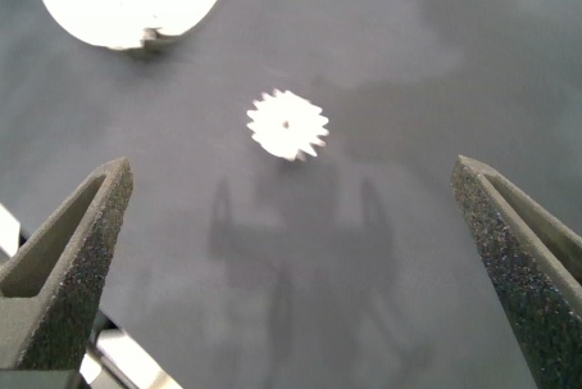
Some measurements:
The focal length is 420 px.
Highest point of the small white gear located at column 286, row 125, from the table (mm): 27
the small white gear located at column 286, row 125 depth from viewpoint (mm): 274
